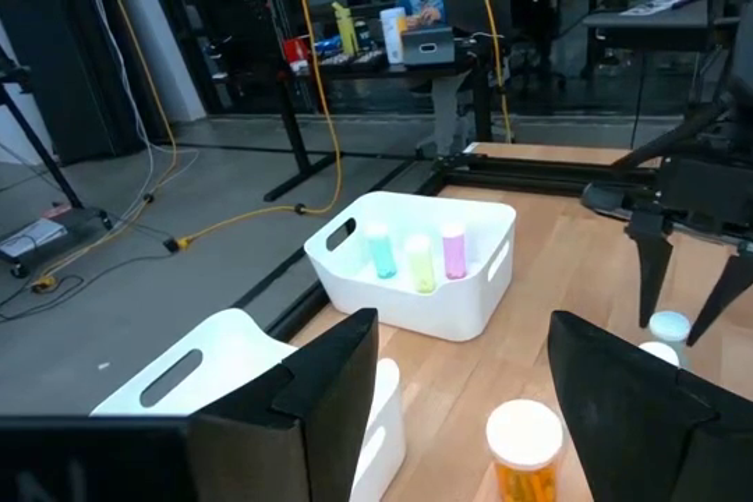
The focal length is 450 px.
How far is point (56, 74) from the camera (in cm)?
391.5
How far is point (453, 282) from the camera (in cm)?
39.3
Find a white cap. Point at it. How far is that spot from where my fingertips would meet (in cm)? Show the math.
Where the fingertips would meet: pixel (467, 334), depth: about 11.0 cm
White cap: pixel (525, 430), depth: about 27.7 cm
Ahead = object depth - fingertip depth = 27.7 - 11.0 = 16.7 cm
Right of the fingertips: about 5.1 cm
Down from the fingertips: about 8.8 cm
Straight-line distance = sqrt(ahead^2 + right^2 + down^2) = sqrt(16.7^2 + 5.1^2 + 8.8^2) = 19.6 cm
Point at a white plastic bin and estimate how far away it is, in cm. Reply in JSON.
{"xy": [446, 314], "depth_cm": 42.1}
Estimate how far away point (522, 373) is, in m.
0.399
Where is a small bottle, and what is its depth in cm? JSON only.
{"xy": [419, 241], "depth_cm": 48.1}
